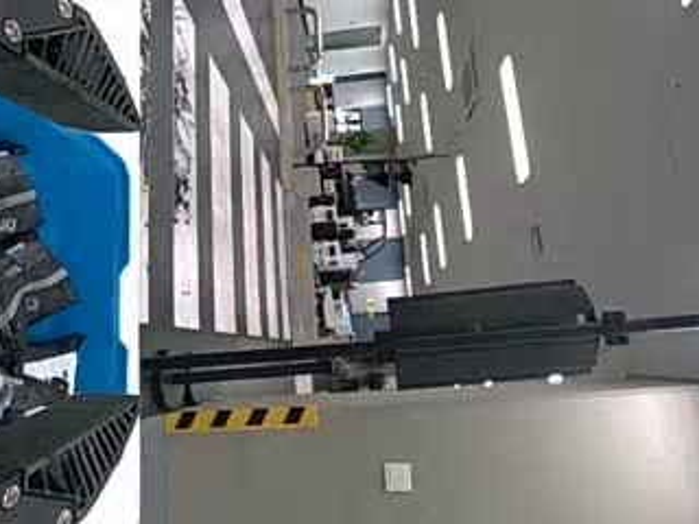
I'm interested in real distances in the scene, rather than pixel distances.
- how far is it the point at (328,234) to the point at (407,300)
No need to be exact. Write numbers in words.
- six hundred forty-eight centimetres
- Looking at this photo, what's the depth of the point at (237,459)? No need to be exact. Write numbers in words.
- two hundred thirty-four centimetres
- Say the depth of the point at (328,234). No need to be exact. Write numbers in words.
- eight hundred twenty-four centimetres
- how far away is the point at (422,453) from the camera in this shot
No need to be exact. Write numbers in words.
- two hundred thirty centimetres
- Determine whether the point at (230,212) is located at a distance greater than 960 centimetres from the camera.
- no
